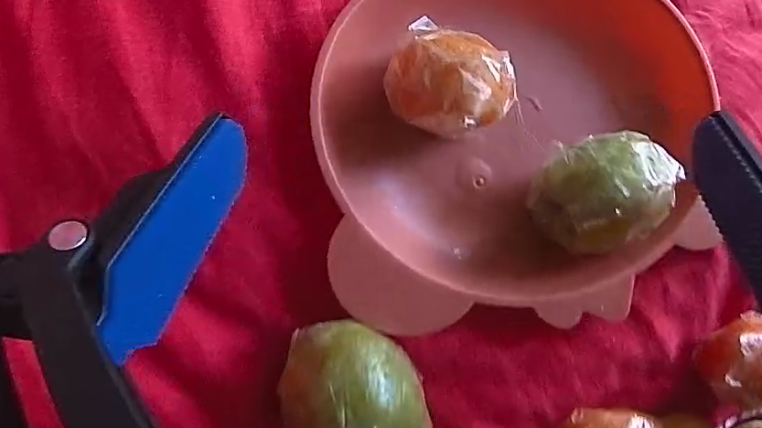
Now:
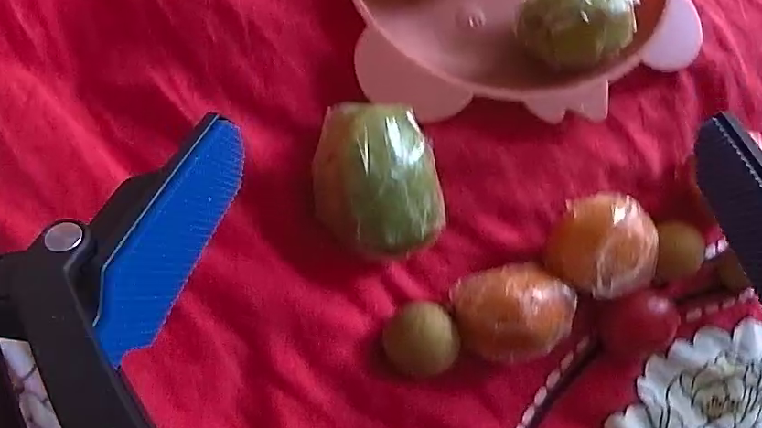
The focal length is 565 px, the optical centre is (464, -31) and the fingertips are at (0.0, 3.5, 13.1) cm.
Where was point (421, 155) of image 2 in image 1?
[407, 400]
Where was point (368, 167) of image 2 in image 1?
[344, 423]
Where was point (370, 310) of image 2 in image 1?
out of view
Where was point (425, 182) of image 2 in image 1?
[413, 427]
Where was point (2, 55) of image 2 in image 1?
out of view
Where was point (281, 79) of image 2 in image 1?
[236, 267]
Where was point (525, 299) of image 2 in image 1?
out of view
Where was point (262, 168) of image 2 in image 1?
[219, 377]
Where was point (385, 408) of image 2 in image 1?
out of view
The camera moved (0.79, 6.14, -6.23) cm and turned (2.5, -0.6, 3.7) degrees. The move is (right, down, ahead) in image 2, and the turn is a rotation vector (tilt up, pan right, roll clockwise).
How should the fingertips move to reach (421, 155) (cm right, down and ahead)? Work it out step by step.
In image 1: (407, 400)
Lens distortion: too large to triangulate
Depth ≈ 17.5 cm
Right of the camera ≈ -1.4 cm
Down from the camera ≈ 6.0 cm
Offset = (right, down, depth) - fingertips = (-1.4, 6.0, 17.5) - (0.0, 3.5, 13.1) = (-1.4, 2.5, 4.4) cm
If I closed now, would that point be between the fingertips? no
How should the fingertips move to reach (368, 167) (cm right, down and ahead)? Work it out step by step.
In image 1: (344, 423)
Lens distortion: too large to triangulate
Depth ≈ 16.6 cm
Right of the camera ≈ -3.0 cm
Down from the camera ≈ 6.2 cm
Offset = (right, down, depth) - fingertips = (-3.0, 6.2, 16.6) - (0.0, 3.5, 13.1) = (-3.0, 2.7, 3.5) cm
If I closed now, would that point be between the fingertips? no
